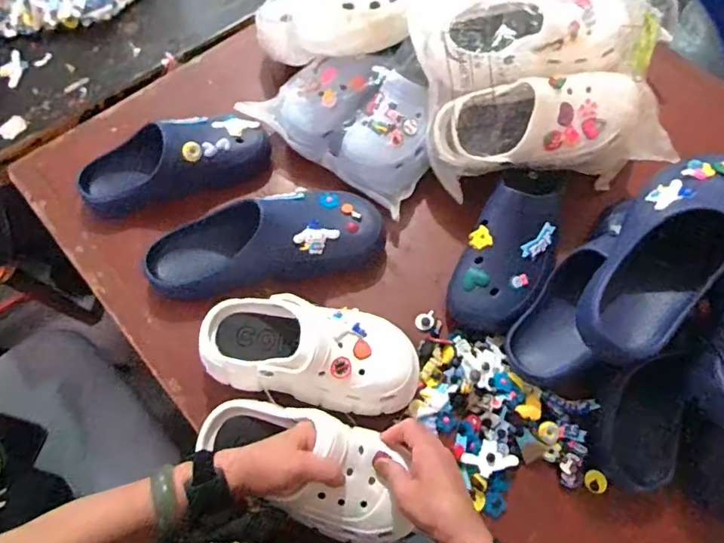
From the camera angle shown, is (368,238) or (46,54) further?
(46,54)

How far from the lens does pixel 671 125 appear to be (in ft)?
2.858

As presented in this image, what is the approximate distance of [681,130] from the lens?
0.871 m

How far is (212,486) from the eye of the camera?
471mm

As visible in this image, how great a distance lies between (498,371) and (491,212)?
0.646ft

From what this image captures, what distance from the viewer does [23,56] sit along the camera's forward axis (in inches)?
32.33

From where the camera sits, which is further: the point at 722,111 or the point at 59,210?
the point at 722,111

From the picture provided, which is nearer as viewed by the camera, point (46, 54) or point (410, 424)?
point (410, 424)

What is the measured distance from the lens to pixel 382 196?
2.312ft

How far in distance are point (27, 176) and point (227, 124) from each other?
31.0cm

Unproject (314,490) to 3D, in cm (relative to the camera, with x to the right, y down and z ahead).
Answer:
(-4.7, 21.4, 50.0)

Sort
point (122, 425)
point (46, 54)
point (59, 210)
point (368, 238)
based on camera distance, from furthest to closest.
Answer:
1. point (122, 425)
2. point (46, 54)
3. point (59, 210)
4. point (368, 238)

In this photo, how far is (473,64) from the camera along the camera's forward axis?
2.026ft

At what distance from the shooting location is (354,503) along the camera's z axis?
50.4 cm

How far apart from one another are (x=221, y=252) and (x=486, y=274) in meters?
0.331

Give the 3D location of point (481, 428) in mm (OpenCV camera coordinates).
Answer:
(140, 184, 599)

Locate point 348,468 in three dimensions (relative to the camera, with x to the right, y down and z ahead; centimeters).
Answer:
(-1.4, 19.4, 50.3)

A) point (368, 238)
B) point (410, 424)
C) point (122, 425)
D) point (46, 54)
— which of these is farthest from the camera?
point (122, 425)

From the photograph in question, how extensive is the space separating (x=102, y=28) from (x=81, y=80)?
12.1 centimetres

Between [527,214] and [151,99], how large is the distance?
2.007 ft

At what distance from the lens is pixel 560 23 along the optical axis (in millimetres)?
602

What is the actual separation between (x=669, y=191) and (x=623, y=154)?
15.7 cm

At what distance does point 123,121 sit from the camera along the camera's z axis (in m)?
0.803
